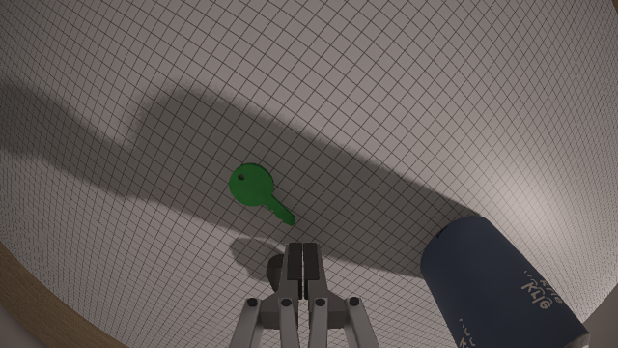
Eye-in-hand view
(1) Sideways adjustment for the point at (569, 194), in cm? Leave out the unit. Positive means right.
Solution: 24.6
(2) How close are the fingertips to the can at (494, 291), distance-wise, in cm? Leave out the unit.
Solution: 11.1
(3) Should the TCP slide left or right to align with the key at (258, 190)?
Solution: left
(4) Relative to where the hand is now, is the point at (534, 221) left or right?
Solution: right
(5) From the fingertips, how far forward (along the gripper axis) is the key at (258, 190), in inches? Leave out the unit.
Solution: 0.5
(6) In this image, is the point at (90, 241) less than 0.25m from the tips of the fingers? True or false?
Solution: True.
